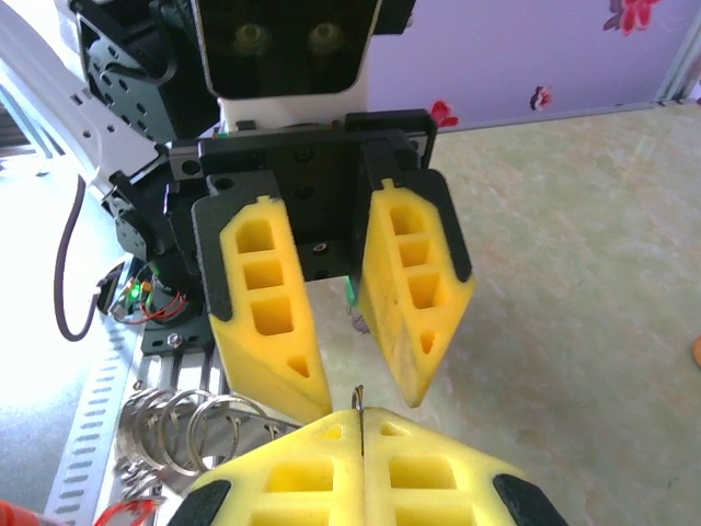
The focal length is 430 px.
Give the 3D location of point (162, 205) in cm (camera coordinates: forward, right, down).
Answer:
(36.3, -16.3, -5.0)

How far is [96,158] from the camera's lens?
338 mm

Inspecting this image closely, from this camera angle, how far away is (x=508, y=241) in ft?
1.60

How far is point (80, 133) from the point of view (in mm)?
330

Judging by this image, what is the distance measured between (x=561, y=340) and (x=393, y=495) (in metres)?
0.39

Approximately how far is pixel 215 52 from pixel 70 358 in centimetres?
42.1

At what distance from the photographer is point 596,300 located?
1.397 ft

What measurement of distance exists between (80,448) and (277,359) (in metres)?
0.35

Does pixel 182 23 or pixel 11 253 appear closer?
pixel 182 23

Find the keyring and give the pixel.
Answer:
(190, 431)

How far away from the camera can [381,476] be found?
0.06 metres

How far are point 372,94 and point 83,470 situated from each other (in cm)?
61.0

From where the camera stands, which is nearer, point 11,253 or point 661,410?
point 661,410

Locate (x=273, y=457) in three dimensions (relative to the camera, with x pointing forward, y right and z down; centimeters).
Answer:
(7.1, -1.3, 3.2)

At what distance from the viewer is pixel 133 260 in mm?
502

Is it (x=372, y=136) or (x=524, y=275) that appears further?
(x=524, y=275)

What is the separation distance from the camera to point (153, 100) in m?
0.22

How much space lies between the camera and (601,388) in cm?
36.5
